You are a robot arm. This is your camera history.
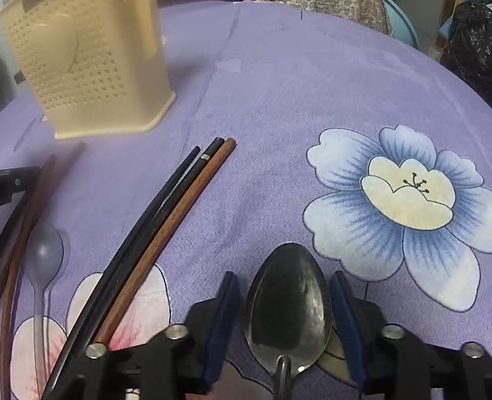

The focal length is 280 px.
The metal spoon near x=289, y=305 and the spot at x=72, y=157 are 21.6 centimetres apart.
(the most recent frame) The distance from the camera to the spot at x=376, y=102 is 21.1 centimetres.
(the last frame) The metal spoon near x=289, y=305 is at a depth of 10.6 centimetres.
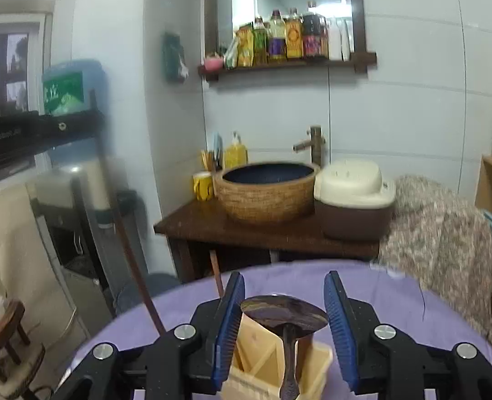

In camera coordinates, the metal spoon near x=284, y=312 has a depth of 11.7 centimetres.
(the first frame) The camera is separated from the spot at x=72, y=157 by 21.1 centimetres.
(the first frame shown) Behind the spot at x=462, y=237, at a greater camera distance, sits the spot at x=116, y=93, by 6.7 centimetres.
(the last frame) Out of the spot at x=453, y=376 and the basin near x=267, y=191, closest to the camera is the spot at x=453, y=376.
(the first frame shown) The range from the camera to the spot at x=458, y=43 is 39.6 centimetres.
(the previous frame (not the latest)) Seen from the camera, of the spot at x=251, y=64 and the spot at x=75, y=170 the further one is the spot at x=251, y=64.
